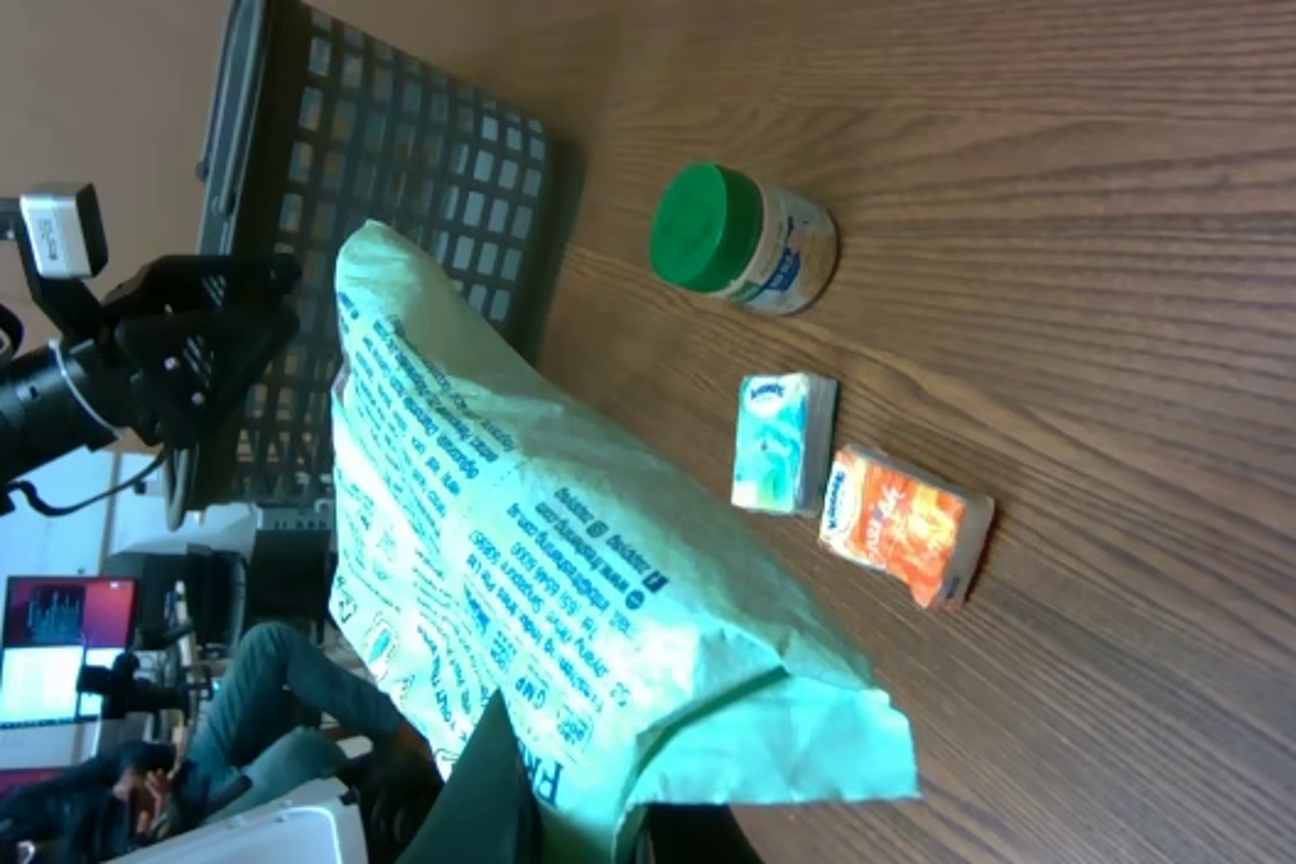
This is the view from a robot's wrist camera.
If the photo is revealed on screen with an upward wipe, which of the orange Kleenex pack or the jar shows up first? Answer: the orange Kleenex pack
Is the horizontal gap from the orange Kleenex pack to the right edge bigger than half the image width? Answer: no
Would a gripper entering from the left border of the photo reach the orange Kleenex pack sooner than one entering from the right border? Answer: no
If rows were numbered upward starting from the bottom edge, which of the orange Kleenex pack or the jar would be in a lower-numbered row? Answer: the orange Kleenex pack
